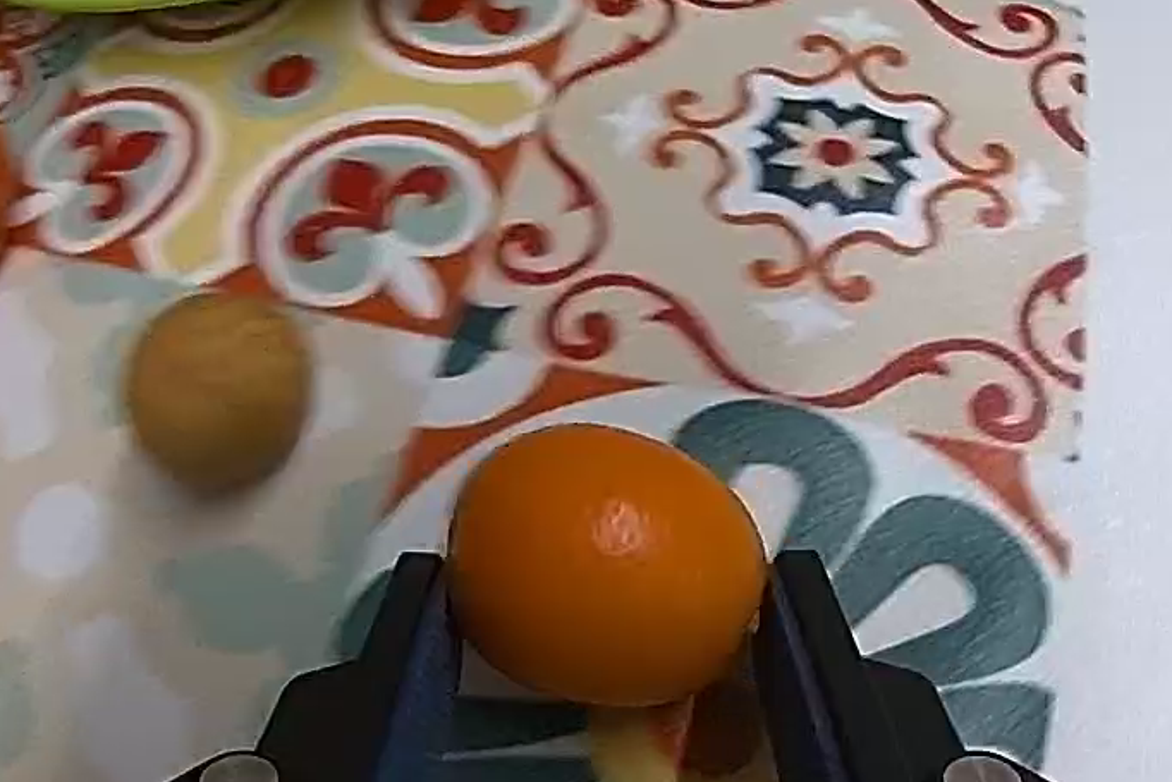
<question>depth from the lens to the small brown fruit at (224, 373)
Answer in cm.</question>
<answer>12.9 cm</answer>
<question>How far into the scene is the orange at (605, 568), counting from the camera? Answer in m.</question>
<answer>0.102 m</answer>
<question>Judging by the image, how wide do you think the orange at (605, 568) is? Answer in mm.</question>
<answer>33 mm</answer>
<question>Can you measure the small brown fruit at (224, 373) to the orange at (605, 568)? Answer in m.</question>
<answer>0.058 m</answer>
